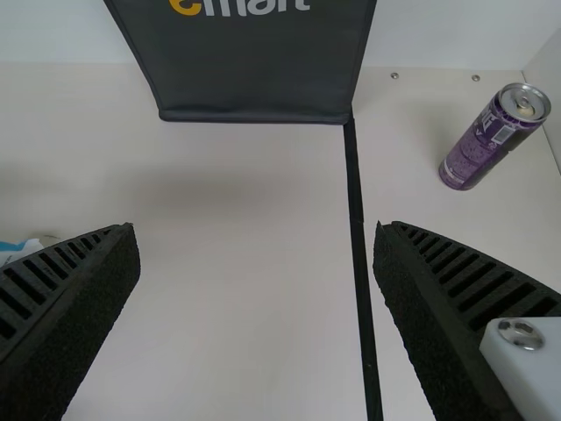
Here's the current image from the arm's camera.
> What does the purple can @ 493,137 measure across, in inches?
About 2.1 inches, judging by the image.
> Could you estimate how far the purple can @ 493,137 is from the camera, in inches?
Roughly 15.4 inches from the viewpoint.
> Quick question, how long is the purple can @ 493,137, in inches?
I'd say 6.3 inches.
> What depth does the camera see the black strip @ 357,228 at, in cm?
Around 46.7 centimetres.
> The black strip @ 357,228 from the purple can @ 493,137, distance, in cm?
roughly 19.3 centimetres
